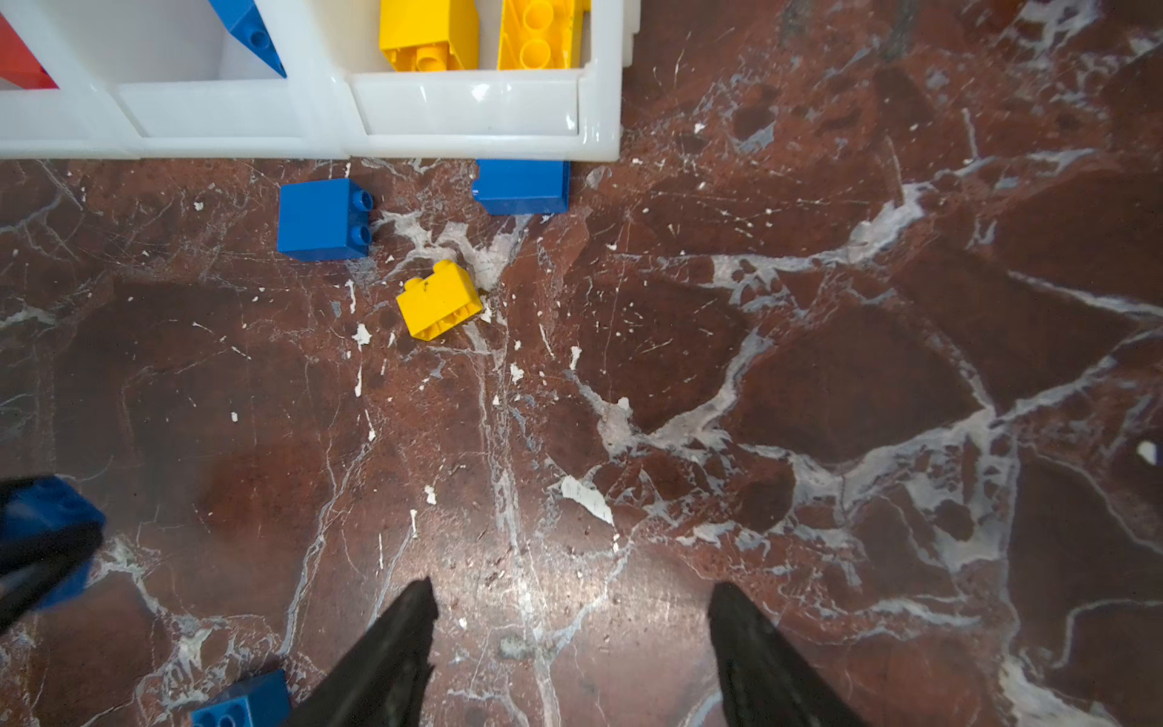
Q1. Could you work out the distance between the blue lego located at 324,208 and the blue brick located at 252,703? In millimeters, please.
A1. 213 mm

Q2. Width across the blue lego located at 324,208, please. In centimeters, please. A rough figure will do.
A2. 4 cm

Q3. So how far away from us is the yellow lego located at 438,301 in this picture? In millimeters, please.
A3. 182 mm

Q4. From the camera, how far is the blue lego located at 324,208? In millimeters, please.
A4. 196 mm

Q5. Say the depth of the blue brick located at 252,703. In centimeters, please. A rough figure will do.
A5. 18 cm

